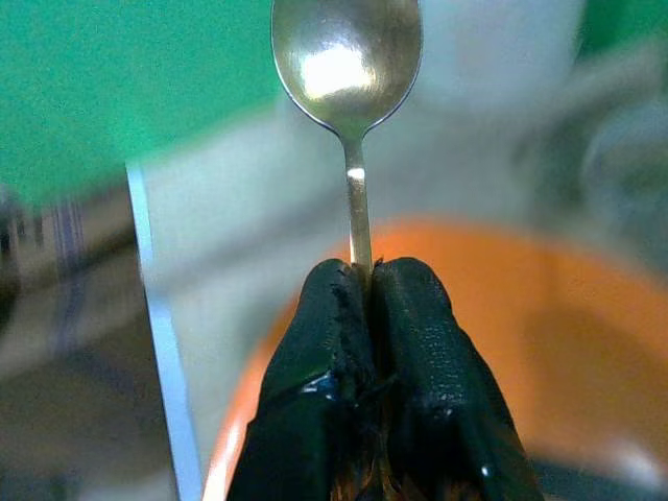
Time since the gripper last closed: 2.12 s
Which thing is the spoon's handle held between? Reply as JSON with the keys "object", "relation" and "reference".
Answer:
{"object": "spoon handle", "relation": "between", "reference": "black gripper fingers"}
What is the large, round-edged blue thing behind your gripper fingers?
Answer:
It's orange, not blue.
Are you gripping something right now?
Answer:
Yes, I am gripping something between my fingers.
i need the depth for the surface at (240, 189)
Give it in cm. Number only.
Answer:
29.2
Are the camera and the surface at (112, 164) less than 70cm apart?
Answer:
Yep.
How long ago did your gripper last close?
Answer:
My gripper last closed 2.12 s ago.
Which is nearest the camera out of the metal spoon near (348, 58) and the surface at (228, 450)?
Answer:
metal spoon near (348, 58)
